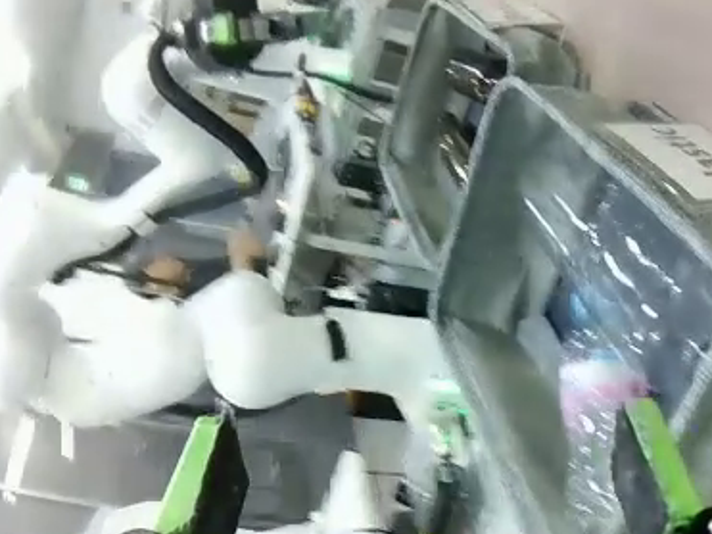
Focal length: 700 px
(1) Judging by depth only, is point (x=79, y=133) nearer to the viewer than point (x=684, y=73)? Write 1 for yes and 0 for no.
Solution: 0
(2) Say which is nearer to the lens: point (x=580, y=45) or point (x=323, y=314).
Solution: point (x=580, y=45)
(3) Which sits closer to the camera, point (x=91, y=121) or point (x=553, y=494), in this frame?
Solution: point (x=553, y=494)
